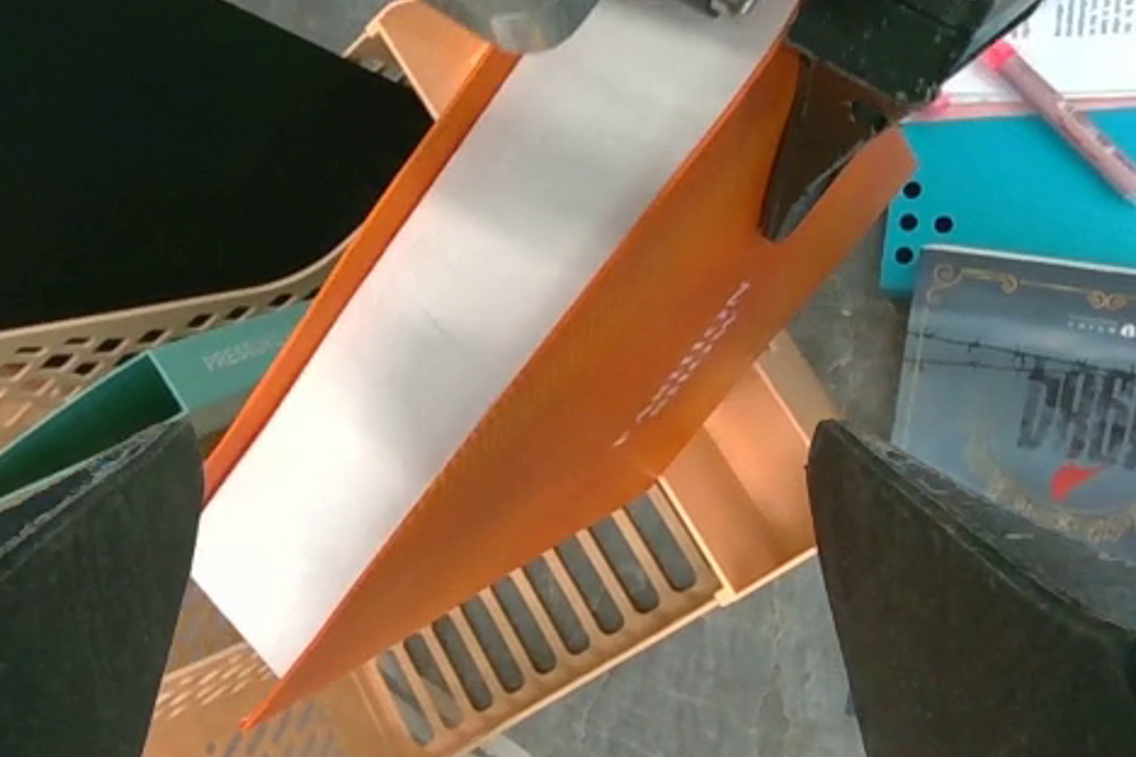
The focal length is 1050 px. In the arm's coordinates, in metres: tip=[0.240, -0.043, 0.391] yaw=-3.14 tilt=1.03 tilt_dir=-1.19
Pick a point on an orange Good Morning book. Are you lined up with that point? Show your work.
Orange Good Morning book: pixel (561, 292)
Spot straight below the gripper: (932, 388)
Offset right in the picture ≈ -0.009 m
Offset up in the picture ≈ 0.025 m
Picture right, in the arm's axes = (cos(yaw), sin(yaw)) = (cos(-3.14), sin(-3.14)) = (-1.000, -0.002)
Picture up, in the arm's axes = (-sin(yaw), cos(yaw)) = (0.002, -1.000)
Move = offset right × picture right + offset up × picture up = -0.009 × (-1.000, -0.002) + 0.025 × (0.002, -1.000) = (0.009, -0.025) m
Goal = tip + move = (0.240, -0.043) + (0.009, -0.025) = (0.249, -0.068) m
Distance to move = √(0.009² + (-0.025)²) = 0.027 m
Lined up (within 0.02 m)? 0.027 ≥ 0.02, so no
